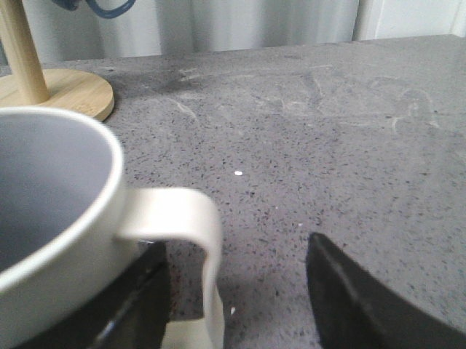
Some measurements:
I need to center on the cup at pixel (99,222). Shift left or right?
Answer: left
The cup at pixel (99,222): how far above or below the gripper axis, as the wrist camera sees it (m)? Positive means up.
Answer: 0.034
